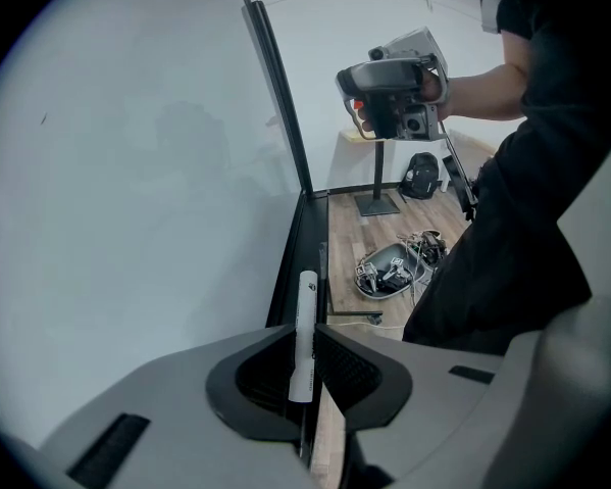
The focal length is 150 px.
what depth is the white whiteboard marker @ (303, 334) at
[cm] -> 10.8 centimeters
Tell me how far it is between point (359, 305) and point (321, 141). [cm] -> 153.2 centimeters
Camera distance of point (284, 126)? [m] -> 0.198 meters
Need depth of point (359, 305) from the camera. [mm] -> 907 millimeters
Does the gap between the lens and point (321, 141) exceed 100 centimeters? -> yep
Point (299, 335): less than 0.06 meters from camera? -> nope
